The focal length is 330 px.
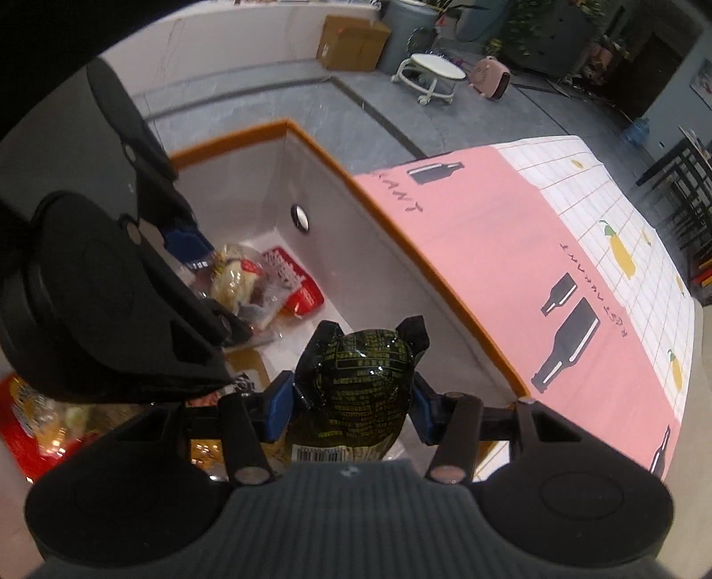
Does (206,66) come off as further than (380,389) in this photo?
Yes

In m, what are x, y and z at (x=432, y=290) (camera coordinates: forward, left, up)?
(0.151, -0.038, 0.005)

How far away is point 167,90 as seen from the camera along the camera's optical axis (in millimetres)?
946

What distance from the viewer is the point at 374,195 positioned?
0.32m

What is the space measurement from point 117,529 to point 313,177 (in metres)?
0.18

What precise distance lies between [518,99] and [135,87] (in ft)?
7.22

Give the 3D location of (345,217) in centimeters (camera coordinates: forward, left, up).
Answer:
(17.7, 0.3, 4.6)

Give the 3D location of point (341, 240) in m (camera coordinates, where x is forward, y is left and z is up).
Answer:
(0.192, 0.005, 0.036)

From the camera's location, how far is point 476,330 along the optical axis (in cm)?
14.3

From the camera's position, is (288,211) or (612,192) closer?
(288,211)

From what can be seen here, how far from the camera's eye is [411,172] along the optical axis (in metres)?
0.36

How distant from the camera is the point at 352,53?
116.7cm

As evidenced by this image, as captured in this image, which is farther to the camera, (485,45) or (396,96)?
(485,45)

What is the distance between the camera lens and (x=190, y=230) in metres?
0.14

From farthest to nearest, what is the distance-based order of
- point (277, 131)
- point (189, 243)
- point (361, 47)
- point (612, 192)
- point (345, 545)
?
point (361, 47) > point (612, 192) > point (277, 131) > point (189, 243) > point (345, 545)

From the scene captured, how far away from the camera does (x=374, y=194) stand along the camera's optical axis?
1.065ft

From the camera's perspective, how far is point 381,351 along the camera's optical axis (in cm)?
13.1

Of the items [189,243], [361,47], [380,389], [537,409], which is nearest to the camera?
[537,409]

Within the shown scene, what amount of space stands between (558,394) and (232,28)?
1.47m

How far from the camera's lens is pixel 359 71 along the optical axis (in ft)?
4.17

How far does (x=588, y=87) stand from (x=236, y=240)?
5214mm

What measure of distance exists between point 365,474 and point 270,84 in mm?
1372

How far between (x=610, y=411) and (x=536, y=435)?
345mm
